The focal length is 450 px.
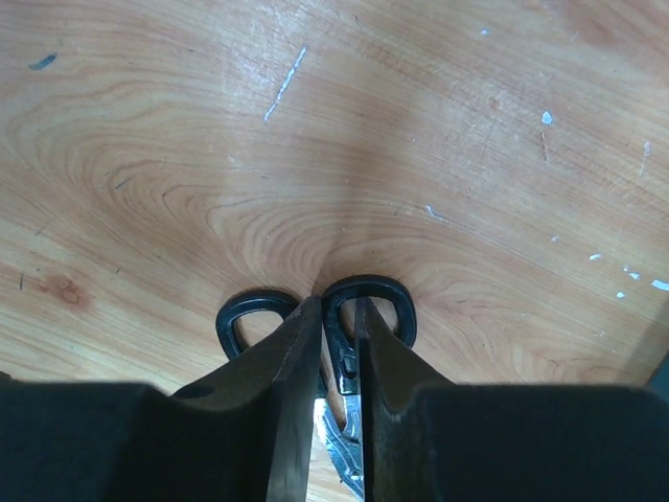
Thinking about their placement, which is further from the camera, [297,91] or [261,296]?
[261,296]

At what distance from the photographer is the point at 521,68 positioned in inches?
4.43

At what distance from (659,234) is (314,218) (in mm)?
105

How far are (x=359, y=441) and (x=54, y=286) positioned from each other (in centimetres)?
12.4

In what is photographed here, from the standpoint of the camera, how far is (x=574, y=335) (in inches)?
5.90

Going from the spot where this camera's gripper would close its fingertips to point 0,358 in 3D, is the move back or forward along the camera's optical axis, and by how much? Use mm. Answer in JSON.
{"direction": "forward", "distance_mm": 26}

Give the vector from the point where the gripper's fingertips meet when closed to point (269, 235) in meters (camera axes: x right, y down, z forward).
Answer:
(-0.021, -0.023, -0.008)

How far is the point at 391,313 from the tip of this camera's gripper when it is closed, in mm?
18

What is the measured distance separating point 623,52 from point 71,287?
0.181 metres

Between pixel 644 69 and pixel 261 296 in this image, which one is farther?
pixel 261 296

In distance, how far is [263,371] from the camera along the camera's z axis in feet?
0.281

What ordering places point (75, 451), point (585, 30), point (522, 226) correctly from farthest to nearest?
point (522, 226) > point (585, 30) > point (75, 451)

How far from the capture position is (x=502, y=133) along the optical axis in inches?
4.75

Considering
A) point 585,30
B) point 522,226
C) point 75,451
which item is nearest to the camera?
point 75,451

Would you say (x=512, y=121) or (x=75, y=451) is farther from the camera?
(x=512, y=121)

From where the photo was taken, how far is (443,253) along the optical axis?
13.9 centimetres

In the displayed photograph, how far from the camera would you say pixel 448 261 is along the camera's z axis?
141mm

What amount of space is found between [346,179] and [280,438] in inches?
3.07

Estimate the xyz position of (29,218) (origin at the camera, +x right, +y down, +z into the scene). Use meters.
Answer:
(-0.096, -0.010, 0.145)

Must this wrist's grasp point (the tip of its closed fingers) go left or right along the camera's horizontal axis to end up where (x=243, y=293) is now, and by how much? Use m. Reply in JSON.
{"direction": "left", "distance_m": 0.032}

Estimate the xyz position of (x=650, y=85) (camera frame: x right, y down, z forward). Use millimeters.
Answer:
(82, -43, 111)

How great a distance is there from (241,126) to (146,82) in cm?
2.7

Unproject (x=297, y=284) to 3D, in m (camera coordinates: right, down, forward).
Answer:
(-0.012, 0.011, 0.149)

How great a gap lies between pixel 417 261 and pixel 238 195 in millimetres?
59

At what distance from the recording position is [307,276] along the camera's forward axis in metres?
0.147

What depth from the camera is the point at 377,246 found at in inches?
5.51

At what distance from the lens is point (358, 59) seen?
115mm
